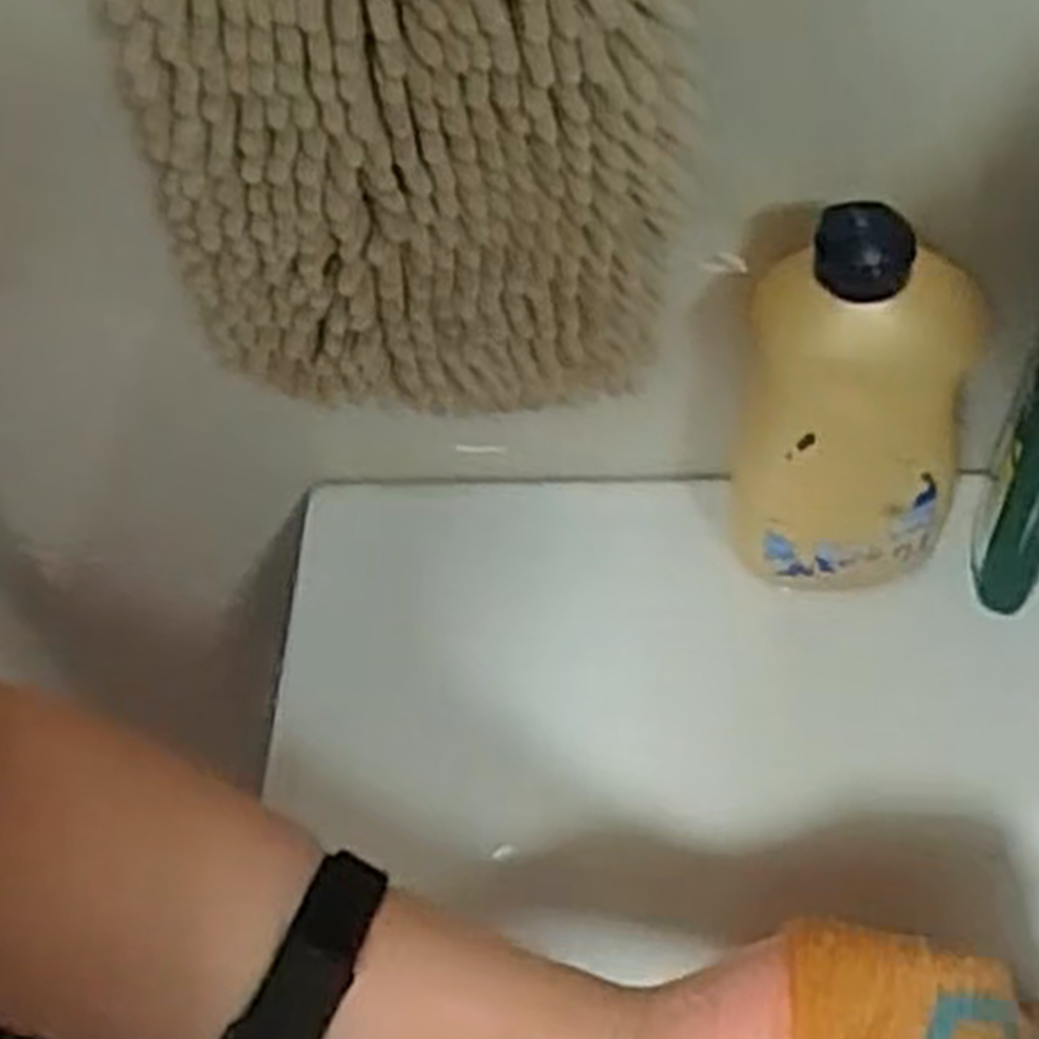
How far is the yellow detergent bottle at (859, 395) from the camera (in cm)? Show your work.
Opposite edges: (881, 202), (837, 588)
Physical size ≈ 14.8 cm
Size in the image = sqrt((881 - 837)^2 + (588 - 202)^2) = 388 px
Focal length ≈ 1400 px
Distance from the camera = focal length * physical size / size in the image = 1400 * 14.8 / 388 = 53.4 cm
